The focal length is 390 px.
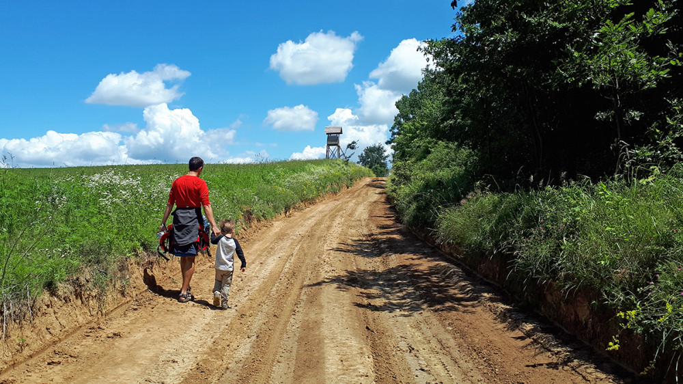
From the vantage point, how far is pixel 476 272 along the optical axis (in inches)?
298

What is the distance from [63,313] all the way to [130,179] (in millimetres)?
7627

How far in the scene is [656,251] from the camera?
417 cm

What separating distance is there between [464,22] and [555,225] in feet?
21.3

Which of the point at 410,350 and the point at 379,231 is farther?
the point at 379,231

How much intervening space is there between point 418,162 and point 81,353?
20505 mm

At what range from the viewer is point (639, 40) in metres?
7.75

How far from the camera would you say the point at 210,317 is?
5.48 meters

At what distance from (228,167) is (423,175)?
11.5 meters

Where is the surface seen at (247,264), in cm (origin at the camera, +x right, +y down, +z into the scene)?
(-201, 155, 845)

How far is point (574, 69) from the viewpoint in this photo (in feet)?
23.7

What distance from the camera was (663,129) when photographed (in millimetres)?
7461

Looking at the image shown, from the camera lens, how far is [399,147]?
119 feet

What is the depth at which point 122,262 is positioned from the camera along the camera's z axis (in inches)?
234

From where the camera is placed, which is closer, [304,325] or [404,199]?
[304,325]

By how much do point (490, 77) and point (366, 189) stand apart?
20.1 metres

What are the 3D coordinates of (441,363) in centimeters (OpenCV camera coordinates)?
(108, 186, 427)

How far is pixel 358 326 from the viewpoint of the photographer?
5.19m

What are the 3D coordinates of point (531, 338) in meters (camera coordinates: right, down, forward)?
(2.31, 1.78, 4.80)

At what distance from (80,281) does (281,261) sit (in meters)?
4.25

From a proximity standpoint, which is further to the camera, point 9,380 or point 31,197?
point 31,197

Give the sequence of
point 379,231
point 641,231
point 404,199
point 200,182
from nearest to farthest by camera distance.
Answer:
point 641,231
point 200,182
point 379,231
point 404,199

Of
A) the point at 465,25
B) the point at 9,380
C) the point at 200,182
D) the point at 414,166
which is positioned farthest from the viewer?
the point at 414,166
